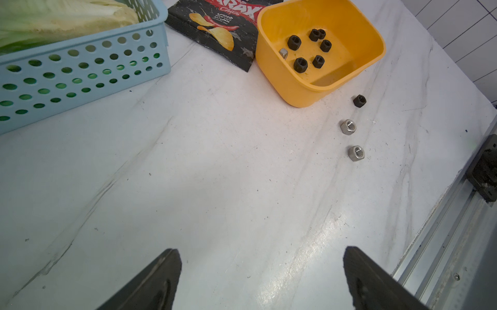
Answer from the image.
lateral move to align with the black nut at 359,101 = right: 21 cm
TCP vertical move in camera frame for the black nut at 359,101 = up
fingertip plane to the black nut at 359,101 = 29 cm
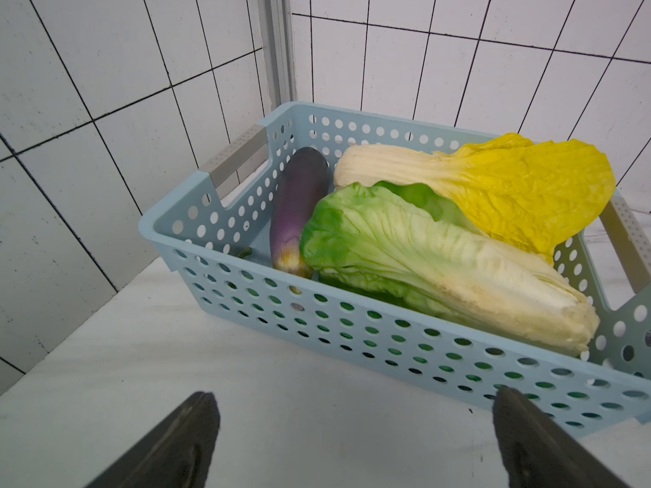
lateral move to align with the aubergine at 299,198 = left: 3 cm
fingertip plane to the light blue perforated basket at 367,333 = 6 cm
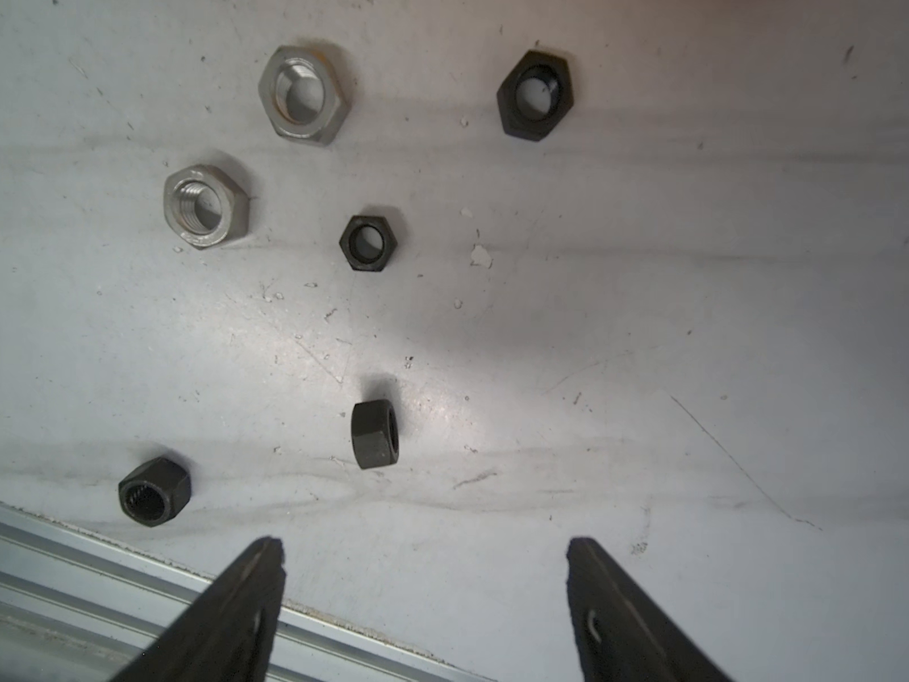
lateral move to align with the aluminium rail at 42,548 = left: 19 cm
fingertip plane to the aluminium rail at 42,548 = 6 cm
